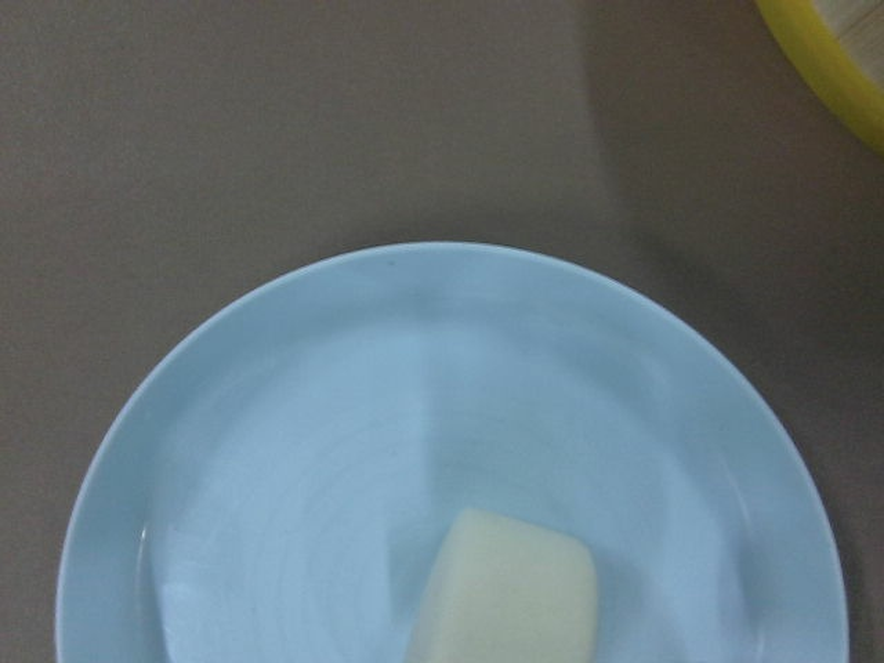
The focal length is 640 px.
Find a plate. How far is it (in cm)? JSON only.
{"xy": [346, 387], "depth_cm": 16.8}
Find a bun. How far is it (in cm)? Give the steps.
Position in the image: (511, 587)
Edges: (427, 586), (597, 586)
Size in pixels = 597 - 427 = 170 px
Physical size ≈ 3.9 cm
Distance from the camera = focal length · physical size / size in pixels = 640 · 3.9 / 170 = 14.7 cm
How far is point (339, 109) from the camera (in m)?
0.173
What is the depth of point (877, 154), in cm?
16.5
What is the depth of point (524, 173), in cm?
17.0
